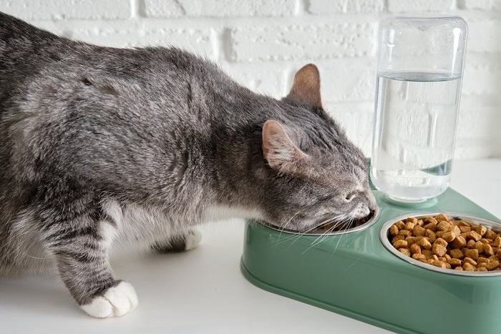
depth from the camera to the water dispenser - 38 inches
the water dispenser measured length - 8 inches
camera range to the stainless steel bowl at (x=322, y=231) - 34 inches
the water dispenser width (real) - 4 inches
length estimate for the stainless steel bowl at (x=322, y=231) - 4 inches
